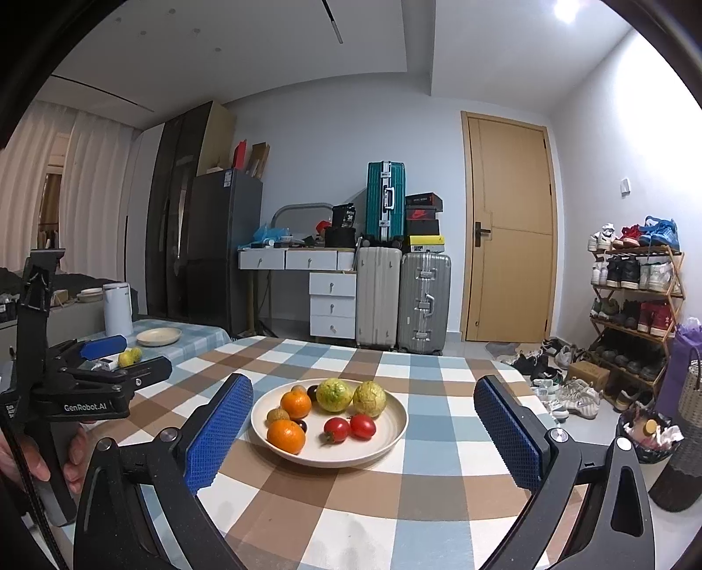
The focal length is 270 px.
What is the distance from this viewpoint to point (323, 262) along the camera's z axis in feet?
6.770

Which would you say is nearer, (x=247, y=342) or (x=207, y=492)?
(x=207, y=492)

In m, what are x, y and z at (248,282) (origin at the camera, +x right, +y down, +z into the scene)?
(-1.090, -0.197, 2.401)

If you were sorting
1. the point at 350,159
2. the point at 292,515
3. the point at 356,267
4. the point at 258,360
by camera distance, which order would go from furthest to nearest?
1. the point at 350,159
2. the point at 356,267
3. the point at 258,360
4. the point at 292,515

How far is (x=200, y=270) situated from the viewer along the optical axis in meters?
2.222

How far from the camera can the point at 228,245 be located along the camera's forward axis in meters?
2.109

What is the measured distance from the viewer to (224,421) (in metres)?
0.082

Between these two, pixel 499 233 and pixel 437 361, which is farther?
pixel 499 233

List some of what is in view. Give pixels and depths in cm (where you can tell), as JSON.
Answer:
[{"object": "cream plate", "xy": [386, 443]}, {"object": "table", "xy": [351, 518], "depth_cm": 18.6}]

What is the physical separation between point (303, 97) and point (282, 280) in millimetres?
2210

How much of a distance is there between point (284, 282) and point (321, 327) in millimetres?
682

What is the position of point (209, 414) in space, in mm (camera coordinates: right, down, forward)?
(-53, 38, 76)

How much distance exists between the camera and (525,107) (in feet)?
6.845

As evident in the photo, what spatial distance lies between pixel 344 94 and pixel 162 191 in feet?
7.870

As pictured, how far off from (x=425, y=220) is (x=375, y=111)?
1487 mm

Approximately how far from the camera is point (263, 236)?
2286 millimetres

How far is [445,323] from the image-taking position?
1.949m

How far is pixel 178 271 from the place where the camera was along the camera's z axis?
2.341 meters
